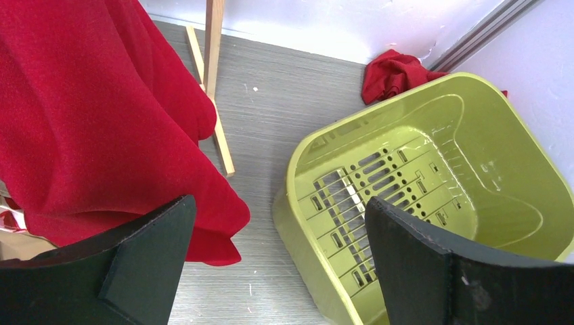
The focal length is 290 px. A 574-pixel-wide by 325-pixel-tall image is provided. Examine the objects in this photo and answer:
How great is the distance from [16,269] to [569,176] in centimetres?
58.0

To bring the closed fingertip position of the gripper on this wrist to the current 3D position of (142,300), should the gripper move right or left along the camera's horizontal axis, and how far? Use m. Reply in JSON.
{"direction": "left", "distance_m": 0.043}

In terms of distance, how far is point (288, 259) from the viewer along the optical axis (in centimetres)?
44.3

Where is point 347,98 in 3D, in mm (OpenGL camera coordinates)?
(125, 132, -569)

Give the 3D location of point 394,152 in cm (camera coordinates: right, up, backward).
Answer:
(20.3, 2.5, -53.4)

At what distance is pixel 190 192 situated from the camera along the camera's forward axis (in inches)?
5.86

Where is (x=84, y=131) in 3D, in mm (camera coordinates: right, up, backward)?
(-68, 12, -98)

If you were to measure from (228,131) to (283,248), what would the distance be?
0.679 feet

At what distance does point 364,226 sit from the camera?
474 mm

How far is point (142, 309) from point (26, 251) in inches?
12.82

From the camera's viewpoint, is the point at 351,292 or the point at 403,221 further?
the point at 351,292

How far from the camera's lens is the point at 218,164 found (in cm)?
45.8

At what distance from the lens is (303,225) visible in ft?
0.944

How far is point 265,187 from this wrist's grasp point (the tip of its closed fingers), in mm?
322

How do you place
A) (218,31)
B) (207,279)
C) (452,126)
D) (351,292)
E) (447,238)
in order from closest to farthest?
1. (447,238)
2. (218,31)
3. (207,279)
4. (351,292)
5. (452,126)

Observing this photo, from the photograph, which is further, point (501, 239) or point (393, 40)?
point (393, 40)

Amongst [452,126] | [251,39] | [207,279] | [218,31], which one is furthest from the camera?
[251,39]

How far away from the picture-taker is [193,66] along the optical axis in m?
0.502

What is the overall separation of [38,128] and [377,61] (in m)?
0.601

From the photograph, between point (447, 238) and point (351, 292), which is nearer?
point (447, 238)

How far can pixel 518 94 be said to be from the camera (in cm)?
49.3

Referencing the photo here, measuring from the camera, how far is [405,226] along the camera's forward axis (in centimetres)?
10.0

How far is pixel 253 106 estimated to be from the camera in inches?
20.05

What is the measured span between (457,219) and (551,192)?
139 millimetres

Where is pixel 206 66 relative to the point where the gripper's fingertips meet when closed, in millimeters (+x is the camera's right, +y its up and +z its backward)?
(-101, 153, -246)

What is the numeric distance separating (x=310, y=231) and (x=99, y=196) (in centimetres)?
20.7

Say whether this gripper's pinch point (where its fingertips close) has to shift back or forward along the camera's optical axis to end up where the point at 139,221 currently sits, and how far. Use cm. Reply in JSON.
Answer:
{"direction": "back", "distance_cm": 4.4}
